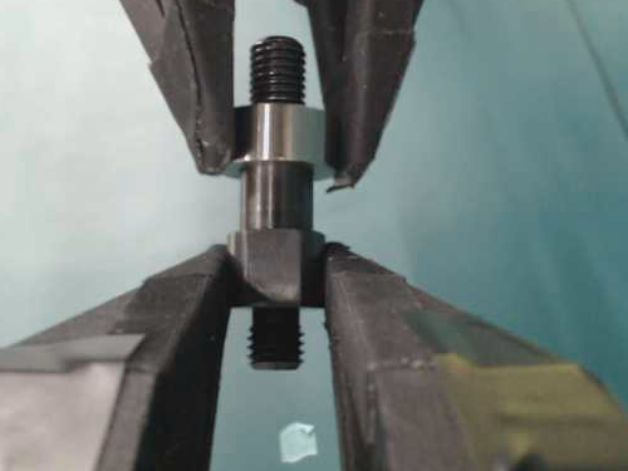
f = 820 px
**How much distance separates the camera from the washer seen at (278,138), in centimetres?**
15.9

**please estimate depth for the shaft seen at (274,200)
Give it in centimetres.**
15.7

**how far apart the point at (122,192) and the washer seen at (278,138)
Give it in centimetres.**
14.8

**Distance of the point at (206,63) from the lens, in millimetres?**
136

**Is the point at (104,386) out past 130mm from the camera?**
no

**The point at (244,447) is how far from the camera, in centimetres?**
25.0

